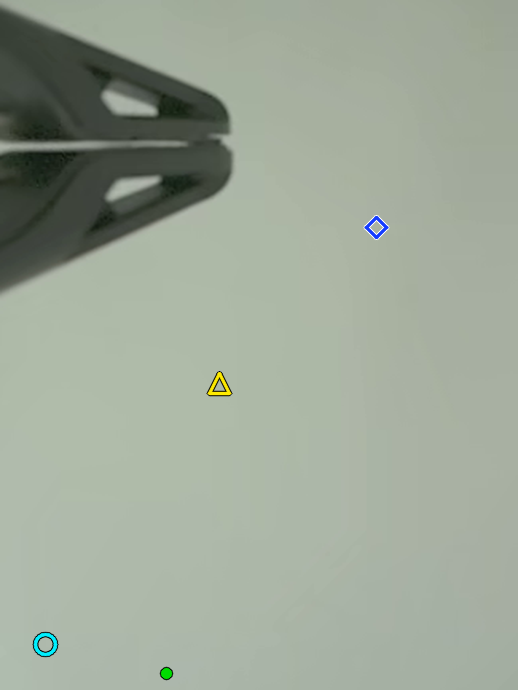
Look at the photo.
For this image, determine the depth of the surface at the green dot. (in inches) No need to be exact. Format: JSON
{"estimate_in": 31}
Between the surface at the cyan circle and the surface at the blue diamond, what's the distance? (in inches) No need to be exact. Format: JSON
{"estimate_in": 22}
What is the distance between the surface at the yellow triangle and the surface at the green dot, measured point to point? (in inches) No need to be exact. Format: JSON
{"estimate_in": 10}
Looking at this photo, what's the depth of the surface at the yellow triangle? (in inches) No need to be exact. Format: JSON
{"estimate_in": 27}
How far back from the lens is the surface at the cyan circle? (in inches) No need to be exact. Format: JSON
{"estimate_in": 34}
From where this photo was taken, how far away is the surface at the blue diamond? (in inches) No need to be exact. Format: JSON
{"estimate_in": 23}
